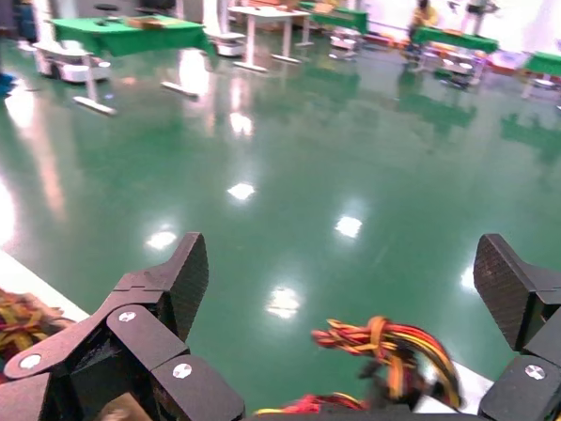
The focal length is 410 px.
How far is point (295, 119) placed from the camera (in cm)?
333.8

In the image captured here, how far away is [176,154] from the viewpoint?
2.704 meters

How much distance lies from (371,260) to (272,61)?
3.464 m

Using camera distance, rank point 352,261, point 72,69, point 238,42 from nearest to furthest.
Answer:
point 352,261, point 72,69, point 238,42

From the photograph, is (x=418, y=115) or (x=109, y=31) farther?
(x=418, y=115)

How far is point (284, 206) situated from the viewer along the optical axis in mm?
2272

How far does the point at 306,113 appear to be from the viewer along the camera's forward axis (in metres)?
3.461

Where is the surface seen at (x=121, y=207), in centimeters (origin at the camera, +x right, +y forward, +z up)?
(-80.7, 216.6, 1.6)

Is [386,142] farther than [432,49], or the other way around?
[432,49]

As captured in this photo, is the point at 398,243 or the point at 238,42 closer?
the point at 398,243

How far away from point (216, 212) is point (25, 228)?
86.6 cm

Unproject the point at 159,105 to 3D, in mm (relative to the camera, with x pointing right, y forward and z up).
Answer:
(-965, 3394, 840)

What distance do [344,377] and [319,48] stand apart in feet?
16.216

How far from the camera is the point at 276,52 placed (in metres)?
5.141

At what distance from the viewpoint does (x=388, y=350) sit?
13.67 inches

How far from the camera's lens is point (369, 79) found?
14.561ft

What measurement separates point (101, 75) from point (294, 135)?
180.4 centimetres

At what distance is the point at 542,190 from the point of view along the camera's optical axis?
8.658 feet

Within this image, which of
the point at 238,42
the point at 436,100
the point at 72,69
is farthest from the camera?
the point at 238,42

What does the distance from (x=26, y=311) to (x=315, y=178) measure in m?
2.194

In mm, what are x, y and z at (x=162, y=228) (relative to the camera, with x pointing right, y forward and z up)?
(-568, 2035, -90)

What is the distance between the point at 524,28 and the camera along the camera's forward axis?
480.7 cm

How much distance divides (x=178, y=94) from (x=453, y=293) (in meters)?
2.867
